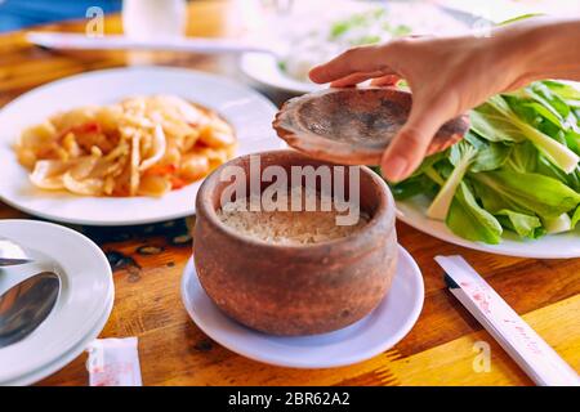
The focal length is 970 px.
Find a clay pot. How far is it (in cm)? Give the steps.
Location: (297, 269)
Edge pixels: (193, 256), (395, 267)
Size in pixels = √((395 − 193)² + (267 − 256)²) = 202 px
Physical size ≈ 12.3 cm
Depth = focal length × physical size ÷ size in pixels = 970 × 12.3 ÷ 202 = 59.1 cm
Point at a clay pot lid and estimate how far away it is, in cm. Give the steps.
Location: (353, 124)
Edge pixels: (273, 124), (467, 121)
Size in pixels = √((467 − 273)² + (124 − 121)²) = 194 px
Physical size ≈ 12.4 cm
Depth = focal length × physical size ÷ size in pixels = 970 × 12.4 ÷ 194 = 62.0 cm
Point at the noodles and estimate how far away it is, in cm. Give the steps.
Location: (125, 147)
Edge pixels: (17, 155), (233, 137)
Size in pixels = √((233 − 17)² + (155 − 137)²) = 217 px
Physical size ≈ 19.2 cm
Depth = focal length × physical size ÷ size in pixels = 970 × 19.2 ÷ 217 = 85.8 cm
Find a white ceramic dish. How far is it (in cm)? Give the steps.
Location: (319, 344)
Edge pixels: (205, 331), (416, 318)
Size in pixels = √((416 − 205)² + (331 − 318)²) = 211 px
Physical size ≈ 13.4 cm
Depth = focal length × physical size ÷ size in pixels = 970 × 13.4 ÷ 211 = 61.6 cm
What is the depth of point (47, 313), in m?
0.625
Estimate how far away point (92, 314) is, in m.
0.613
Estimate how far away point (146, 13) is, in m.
1.136
